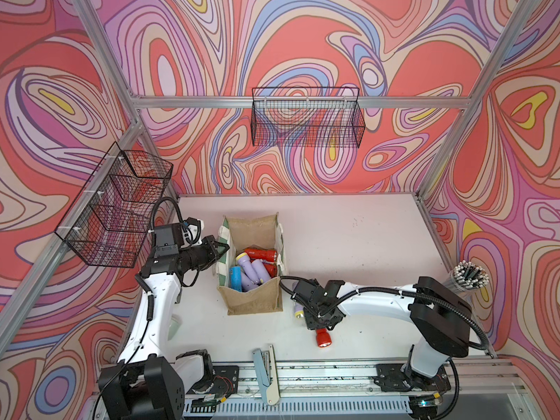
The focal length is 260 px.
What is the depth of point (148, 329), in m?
0.44
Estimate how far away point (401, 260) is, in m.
1.01
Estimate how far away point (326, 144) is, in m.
1.07
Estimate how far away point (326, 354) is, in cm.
80.3
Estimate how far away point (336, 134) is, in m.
1.03
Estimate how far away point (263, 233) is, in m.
0.89
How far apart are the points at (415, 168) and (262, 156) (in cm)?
68.7
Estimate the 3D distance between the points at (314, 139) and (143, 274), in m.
0.79
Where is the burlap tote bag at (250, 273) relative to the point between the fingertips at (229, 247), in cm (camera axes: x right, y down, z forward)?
5.1, 10.1, 10.2
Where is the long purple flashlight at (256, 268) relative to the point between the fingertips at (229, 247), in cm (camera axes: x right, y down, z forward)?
7.3, 8.0, 9.1
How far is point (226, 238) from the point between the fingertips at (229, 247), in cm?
3.6
